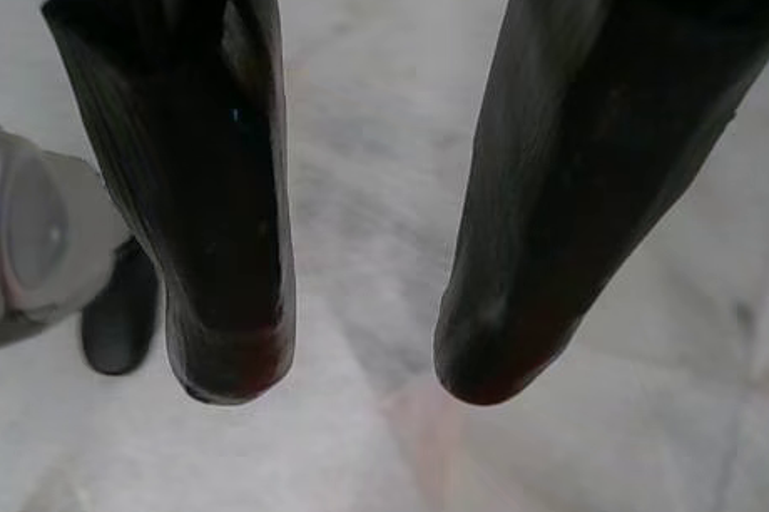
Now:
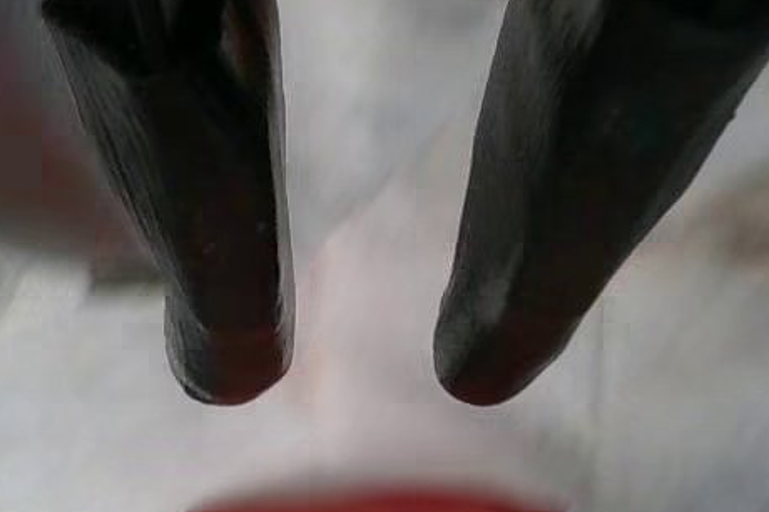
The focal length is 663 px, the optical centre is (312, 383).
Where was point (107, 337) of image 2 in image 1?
hidden
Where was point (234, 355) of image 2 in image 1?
on the gripper
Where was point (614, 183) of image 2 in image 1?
on the gripper
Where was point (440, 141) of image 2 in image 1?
hidden
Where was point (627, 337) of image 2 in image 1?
[755, 473]
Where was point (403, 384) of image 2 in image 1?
[528, 485]
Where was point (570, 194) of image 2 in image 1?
on the gripper
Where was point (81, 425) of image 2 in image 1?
[202, 476]
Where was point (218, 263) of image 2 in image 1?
on the gripper
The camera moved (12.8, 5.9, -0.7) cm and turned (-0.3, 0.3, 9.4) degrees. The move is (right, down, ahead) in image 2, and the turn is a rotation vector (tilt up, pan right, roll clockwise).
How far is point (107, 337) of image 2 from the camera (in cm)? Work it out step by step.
Same point in image 1: hidden, so can't triangulate
Estimated depth ≈ 62.1 cm
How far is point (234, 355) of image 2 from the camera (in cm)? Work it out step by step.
Same point in image 1: it moves with the camera, so can't triangulate
Estimated depth ≈ 8.4 cm
